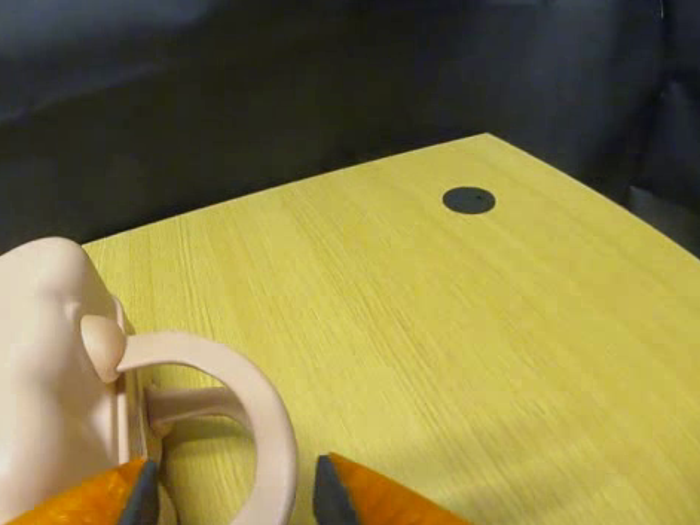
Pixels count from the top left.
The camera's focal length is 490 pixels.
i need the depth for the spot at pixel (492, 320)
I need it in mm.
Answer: 349 millimetres
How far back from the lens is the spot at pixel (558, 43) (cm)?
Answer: 56.4 centimetres
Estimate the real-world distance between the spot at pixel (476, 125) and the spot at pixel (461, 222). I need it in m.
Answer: 0.249 metres
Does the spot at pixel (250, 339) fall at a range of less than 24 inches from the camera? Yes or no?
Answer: yes
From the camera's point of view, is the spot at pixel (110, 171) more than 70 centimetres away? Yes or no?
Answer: no
